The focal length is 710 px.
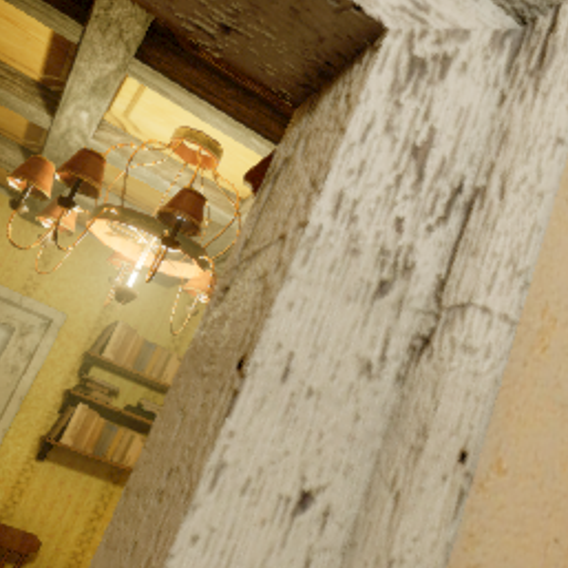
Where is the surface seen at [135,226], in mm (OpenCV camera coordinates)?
(-505, -199, 2632)

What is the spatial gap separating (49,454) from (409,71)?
14.2ft

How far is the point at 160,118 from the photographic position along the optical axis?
9.64 feet

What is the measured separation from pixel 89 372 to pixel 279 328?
430 centimetres

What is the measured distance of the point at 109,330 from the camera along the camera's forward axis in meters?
4.56

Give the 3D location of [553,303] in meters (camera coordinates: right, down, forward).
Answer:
(0.30, 0.02, 0.73)

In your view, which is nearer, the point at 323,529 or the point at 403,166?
the point at 323,529

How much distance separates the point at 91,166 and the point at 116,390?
2422 mm

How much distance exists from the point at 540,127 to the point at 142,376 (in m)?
4.10

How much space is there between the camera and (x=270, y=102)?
249 cm

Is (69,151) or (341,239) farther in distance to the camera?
(69,151)

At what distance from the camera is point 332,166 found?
2.10 feet

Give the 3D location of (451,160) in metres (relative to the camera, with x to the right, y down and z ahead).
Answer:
(0.17, -0.12, 0.69)

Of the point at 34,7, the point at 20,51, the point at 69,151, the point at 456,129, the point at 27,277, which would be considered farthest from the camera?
the point at 27,277

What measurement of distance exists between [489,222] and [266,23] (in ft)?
1.05

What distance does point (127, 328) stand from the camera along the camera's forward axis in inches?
180

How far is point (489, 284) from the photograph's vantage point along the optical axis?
63cm

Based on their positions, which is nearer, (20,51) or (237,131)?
(237,131)

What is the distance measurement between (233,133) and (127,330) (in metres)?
2.32

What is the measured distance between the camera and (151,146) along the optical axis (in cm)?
323

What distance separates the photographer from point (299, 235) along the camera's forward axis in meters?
0.63

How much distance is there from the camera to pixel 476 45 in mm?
728

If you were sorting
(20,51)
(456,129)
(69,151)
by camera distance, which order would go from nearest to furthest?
(456,129)
(20,51)
(69,151)
